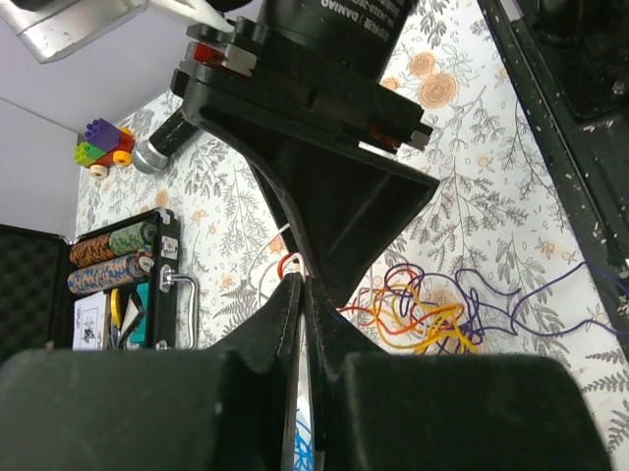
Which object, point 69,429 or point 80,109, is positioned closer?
point 69,429

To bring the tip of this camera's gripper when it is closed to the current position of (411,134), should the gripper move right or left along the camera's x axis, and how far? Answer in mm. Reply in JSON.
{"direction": "right", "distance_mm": 43}

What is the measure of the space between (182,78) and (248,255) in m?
0.314

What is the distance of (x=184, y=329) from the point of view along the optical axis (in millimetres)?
489

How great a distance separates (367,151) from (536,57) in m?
0.321

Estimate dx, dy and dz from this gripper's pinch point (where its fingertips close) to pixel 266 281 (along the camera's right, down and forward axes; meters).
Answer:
(-0.044, 0.030, 0.295)

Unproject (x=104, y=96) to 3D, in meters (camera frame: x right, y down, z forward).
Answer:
(-0.369, -0.261, 0.698)

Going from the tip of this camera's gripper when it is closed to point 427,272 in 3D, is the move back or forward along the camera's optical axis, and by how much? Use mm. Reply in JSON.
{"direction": "forward", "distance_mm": 206}

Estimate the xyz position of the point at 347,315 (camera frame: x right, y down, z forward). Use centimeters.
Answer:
(4.0, 7.5, 38.1)

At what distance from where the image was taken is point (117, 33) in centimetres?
58.7

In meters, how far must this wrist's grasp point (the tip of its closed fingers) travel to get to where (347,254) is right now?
0.034

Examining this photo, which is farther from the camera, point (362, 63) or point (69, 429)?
point (362, 63)

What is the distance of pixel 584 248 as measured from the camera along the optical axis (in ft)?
0.987

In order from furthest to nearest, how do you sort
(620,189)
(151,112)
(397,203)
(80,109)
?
(80,109), (151,112), (620,189), (397,203)

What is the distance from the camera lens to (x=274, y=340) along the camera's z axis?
0.280ft

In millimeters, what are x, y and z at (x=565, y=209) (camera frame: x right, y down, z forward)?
(214, -24, 315)

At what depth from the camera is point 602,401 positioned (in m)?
0.031

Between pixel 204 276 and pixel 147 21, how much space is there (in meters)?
0.400

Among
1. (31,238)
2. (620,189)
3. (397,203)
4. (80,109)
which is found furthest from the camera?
(80,109)

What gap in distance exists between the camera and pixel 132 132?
670mm

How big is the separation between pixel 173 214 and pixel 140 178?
5.63 inches

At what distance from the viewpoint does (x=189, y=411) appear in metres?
0.033

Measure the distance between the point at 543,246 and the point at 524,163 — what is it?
7.7 cm

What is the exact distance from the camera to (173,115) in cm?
55.2

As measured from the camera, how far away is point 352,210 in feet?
0.534

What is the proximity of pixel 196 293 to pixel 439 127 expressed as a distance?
0.344m
